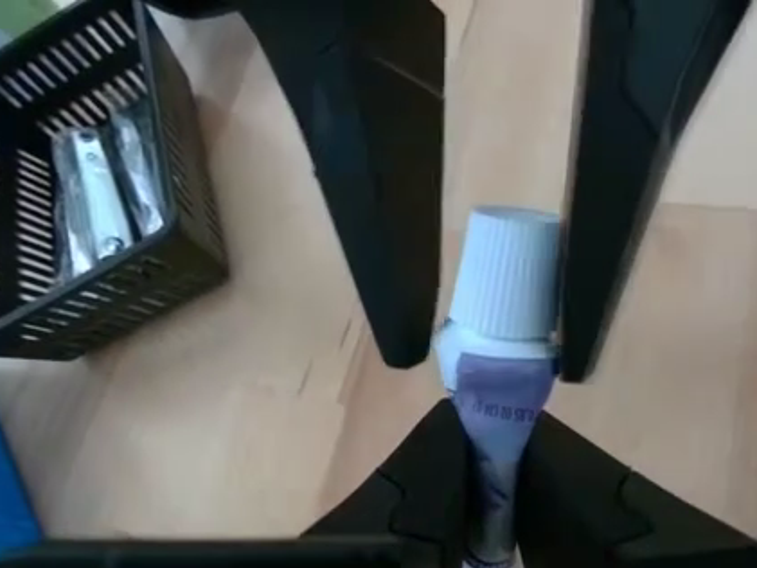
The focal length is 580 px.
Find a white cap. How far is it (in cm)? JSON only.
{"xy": [504, 306], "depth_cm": 8.6}
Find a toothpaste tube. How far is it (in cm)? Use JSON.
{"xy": [495, 347], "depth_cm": 8.6}
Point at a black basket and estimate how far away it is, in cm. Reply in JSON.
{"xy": [92, 62], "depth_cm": 27.8}
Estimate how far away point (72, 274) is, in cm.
26.2
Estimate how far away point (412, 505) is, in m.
0.066
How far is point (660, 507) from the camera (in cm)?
6.5
